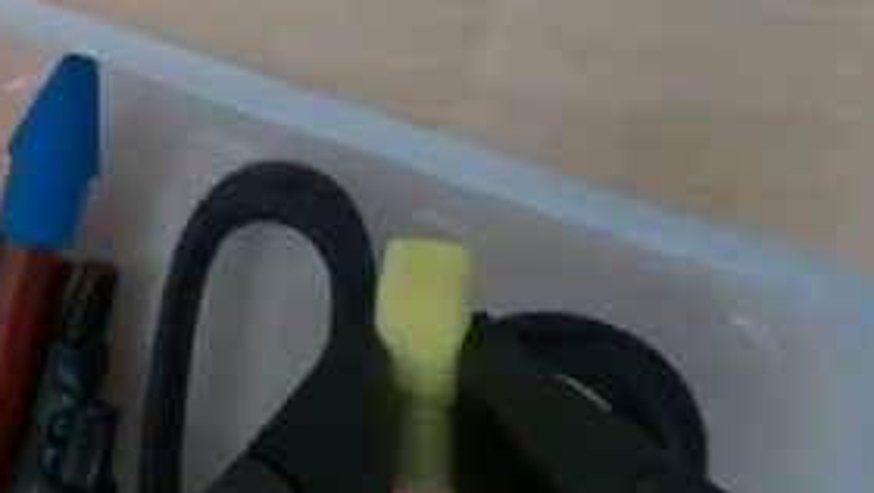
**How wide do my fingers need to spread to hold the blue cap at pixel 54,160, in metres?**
0.012 m

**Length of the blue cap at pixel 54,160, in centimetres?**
2.7 cm

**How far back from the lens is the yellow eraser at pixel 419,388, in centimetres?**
9.8 cm

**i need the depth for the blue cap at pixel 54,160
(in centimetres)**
13.5 cm

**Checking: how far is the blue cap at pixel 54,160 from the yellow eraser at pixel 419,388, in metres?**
0.063 m

